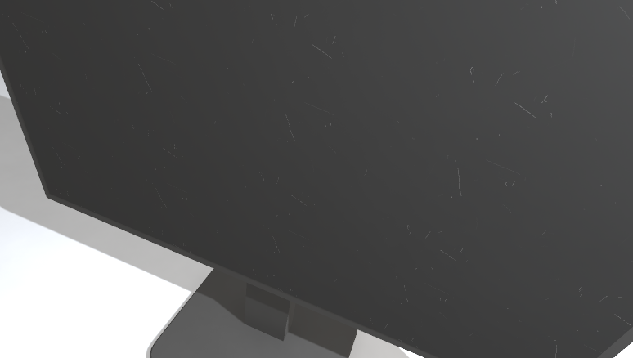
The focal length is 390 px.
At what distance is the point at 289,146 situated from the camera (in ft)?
1.000

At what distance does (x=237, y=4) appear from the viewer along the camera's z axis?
25.7 cm

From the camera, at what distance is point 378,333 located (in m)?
0.392

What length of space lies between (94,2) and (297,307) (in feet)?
1.343

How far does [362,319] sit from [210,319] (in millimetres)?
212

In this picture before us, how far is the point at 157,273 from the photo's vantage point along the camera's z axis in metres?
0.548

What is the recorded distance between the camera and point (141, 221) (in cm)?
43.5

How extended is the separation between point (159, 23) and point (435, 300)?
316mm

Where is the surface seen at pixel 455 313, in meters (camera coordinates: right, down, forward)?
(0.122, 0.118, 0.337)

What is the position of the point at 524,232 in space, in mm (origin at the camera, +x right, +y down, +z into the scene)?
(147, 38, 270)

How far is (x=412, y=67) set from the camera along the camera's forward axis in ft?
0.778

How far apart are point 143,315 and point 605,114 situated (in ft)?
1.703

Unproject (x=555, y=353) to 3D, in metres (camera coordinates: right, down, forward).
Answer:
(0.200, 0.146, 0.320)

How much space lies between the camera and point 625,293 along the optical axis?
26.7cm

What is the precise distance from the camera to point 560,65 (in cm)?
20.8

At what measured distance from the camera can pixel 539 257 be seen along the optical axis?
0.277m
